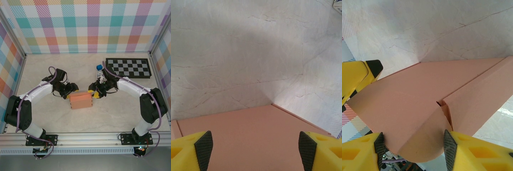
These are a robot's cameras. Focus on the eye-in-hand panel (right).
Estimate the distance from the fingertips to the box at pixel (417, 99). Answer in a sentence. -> The box at pixel (417, 99) sits 32 millimeters from the gripper's fingertips.
